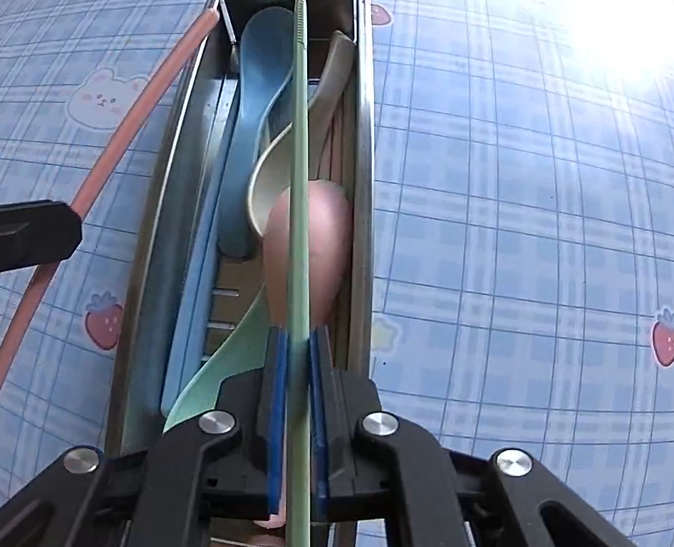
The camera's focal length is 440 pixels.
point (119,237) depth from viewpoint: 21 centimeters
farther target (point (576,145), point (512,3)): Point (512,3)
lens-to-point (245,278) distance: 20 centimeters
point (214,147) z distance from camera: 22 centimeters
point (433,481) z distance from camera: 7 centimeters
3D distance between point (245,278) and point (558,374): 16 centimeters
